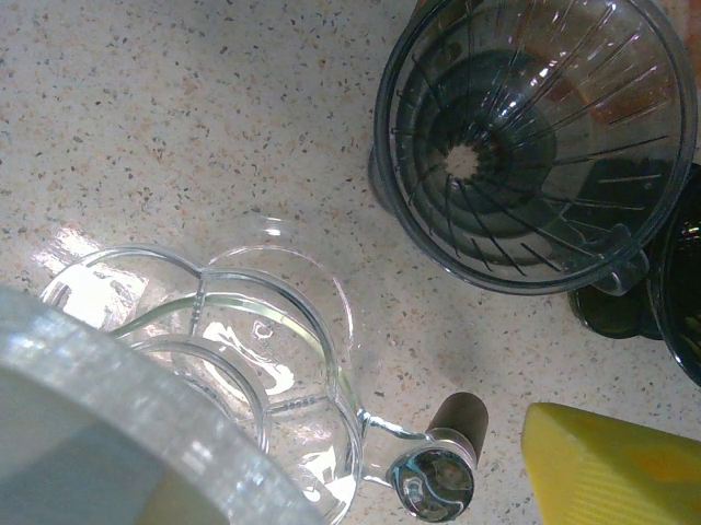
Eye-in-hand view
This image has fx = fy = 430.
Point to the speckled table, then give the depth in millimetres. [164, 108], 205 millimeters
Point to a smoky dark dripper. [526, 142]
